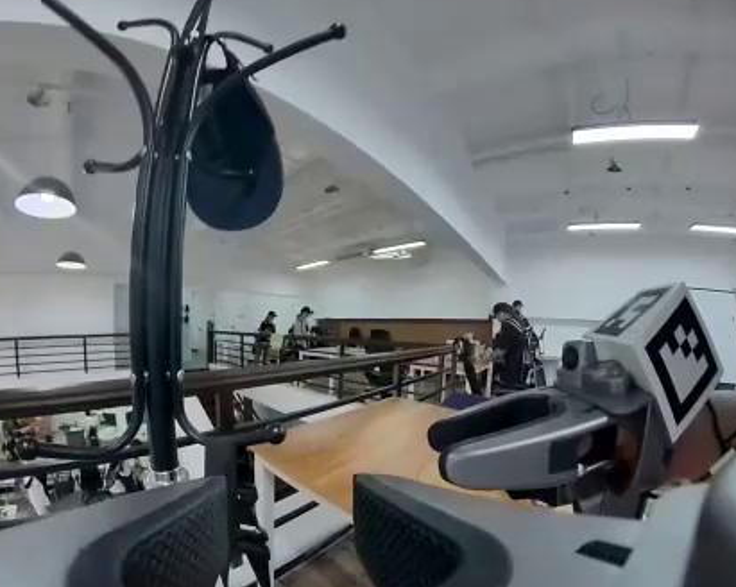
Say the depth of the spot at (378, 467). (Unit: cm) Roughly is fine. Looks like 70 cm.
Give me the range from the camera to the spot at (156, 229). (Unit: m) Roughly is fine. The spot at (156, 229) sits about 0.21 m away.
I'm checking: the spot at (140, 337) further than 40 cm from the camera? no
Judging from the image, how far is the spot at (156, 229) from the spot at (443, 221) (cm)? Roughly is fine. The distance is about 264 cm.
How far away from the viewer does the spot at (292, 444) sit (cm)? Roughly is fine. Approximately 78 cm.
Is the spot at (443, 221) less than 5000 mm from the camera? yes
